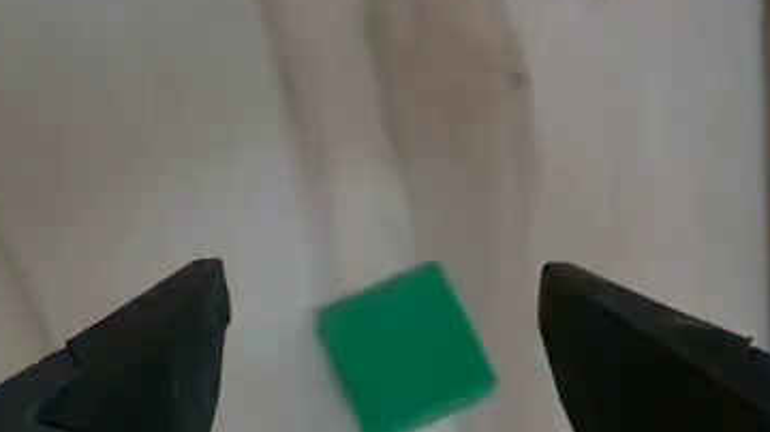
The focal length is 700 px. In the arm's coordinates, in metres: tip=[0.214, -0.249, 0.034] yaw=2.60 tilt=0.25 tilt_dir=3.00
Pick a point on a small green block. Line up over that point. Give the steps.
Small green block: pixel (407, 353)
Spot straight below the gripper: (329, 210)
Gap right in the image ≈ 0.017 m
Gap up in the image ≈ -0.033 m
Image right, in the arm's axes = (cos(yaw), sin(yaw)) = (cos(2.60), sin(2.60)) = (-0.857, 0.516)
Image up, in the arm's axes = (-sin(yaw), cos(yaw)) = (-0.516, -0.857)
Move = gap right × image right + gap up × image up = 0.017 × (-0.857, 0.516) + (-0.033) × (-0.516, -0.857) = (0.002, 0.037) m
Target = tip + move = (0.214, -0.249) + (0.002, 0.037) = (0.216, -0.212) m
Length of the move = √(0.002² + 0.037²) = 0.037 m
Lined up to begin with (within 0.02 m)? 0.037 ≥ 0.02, so no
